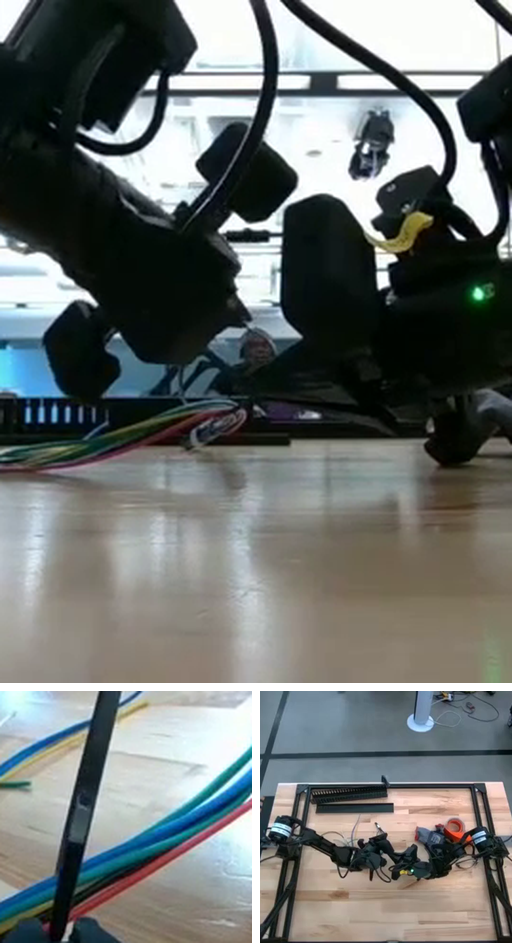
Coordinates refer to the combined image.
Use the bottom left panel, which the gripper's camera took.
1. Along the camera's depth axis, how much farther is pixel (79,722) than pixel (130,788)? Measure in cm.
7.7 centimetres behind.
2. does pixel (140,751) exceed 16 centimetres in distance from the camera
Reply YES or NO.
YES.
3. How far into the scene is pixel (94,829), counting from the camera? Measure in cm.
Maybe 21.8 centimetres.
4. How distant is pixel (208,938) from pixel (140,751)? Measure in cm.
Estimated: 12.4 centimetres.
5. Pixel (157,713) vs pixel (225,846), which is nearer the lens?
It's pixel (225,846).
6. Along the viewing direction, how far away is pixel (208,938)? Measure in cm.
I'd estimate 15.8 centimetres.
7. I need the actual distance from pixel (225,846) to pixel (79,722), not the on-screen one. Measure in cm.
15.2 centimetres
